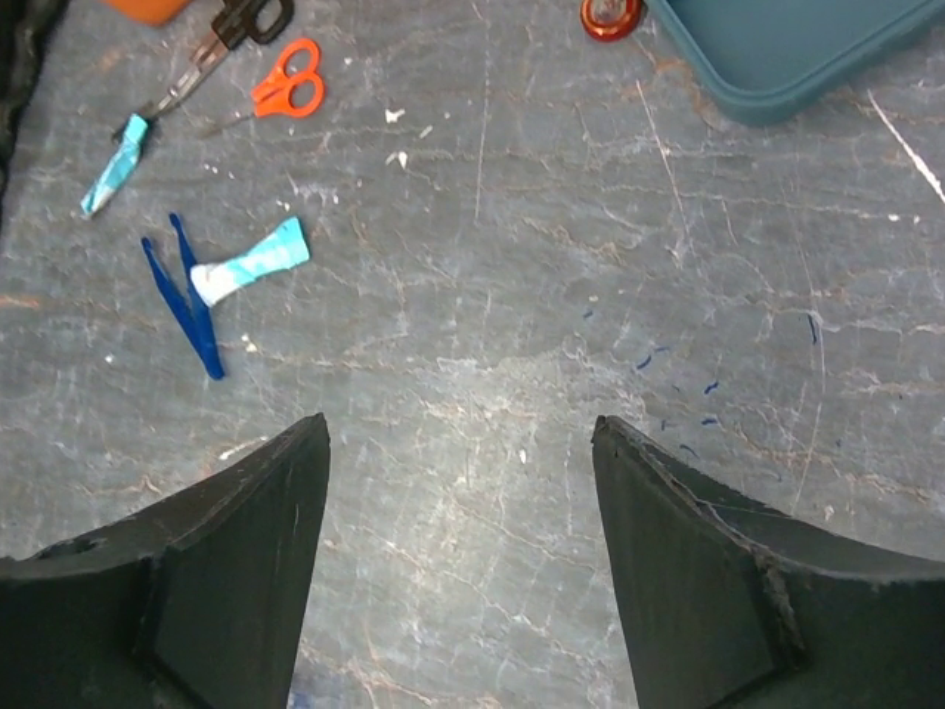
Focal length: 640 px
What's the approach distance from the fingertips to the teal compartment tray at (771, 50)?
about 17.5 cm
Is the teal compartment tray located on the left relative to the gripper in this image?
no
